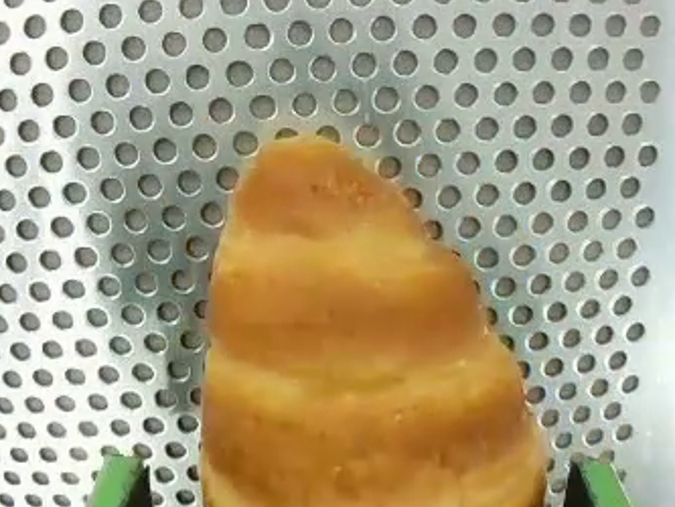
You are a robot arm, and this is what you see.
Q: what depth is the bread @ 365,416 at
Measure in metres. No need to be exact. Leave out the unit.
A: 0.12
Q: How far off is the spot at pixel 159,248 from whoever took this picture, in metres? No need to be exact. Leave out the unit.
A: 0.15
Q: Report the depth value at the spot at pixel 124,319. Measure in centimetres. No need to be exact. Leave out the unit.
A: 16
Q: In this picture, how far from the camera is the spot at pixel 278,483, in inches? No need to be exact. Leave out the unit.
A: 5
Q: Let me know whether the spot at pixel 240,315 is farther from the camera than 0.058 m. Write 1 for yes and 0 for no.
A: 1
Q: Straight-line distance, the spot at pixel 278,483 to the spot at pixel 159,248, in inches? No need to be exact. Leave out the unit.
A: 2
